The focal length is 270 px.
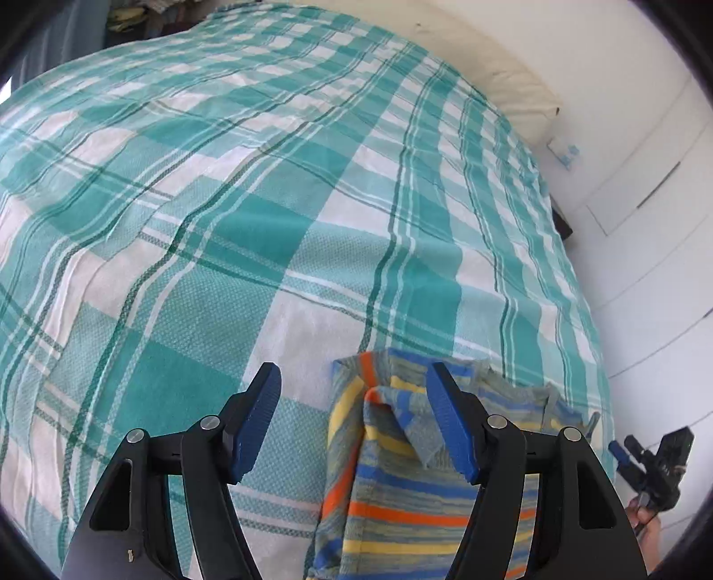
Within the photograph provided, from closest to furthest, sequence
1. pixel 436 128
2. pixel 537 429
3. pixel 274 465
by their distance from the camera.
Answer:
pixel 274 465 < pixel 537 429 < pixel 436 128

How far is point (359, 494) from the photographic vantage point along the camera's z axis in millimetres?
144

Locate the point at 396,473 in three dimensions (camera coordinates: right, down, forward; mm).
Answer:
(31, 126, 163)

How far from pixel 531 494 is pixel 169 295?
0.377 m

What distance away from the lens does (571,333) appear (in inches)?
15.37

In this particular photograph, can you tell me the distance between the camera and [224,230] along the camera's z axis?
199 mm

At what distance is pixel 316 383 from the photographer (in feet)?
0.582

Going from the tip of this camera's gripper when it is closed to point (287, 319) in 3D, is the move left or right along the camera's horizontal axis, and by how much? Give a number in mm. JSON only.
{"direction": "left", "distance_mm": 46}

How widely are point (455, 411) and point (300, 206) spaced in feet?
0.747

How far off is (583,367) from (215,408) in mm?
549

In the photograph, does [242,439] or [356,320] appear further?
[356,320]

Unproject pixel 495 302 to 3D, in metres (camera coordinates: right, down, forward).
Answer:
(0.170, 0.008, 0.298)

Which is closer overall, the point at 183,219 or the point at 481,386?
the point at 183,219

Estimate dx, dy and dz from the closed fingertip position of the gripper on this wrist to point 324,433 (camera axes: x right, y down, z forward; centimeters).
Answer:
(-1.8, 5.5, 3.2)

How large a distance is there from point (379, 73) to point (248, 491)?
42.39 inches

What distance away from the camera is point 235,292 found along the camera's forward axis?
0.181 metres

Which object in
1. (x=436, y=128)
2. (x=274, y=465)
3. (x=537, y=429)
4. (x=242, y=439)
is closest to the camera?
(x=242, y=439)

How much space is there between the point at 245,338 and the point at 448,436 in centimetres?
13.8

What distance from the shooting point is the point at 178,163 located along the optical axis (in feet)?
0.725

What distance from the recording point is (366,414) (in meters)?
0.172

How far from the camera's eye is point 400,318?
0.235 metres

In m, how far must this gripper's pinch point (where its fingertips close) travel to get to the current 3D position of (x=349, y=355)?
0.068

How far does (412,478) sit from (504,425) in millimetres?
138

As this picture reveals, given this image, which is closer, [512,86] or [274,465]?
[274,465]

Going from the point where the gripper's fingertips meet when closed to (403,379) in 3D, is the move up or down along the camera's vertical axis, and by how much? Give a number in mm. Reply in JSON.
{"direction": "down", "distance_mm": 31}

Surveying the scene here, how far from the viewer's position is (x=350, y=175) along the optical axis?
337mm

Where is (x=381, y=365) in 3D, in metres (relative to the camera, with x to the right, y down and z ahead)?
(0.021, 0.053, 0.205)
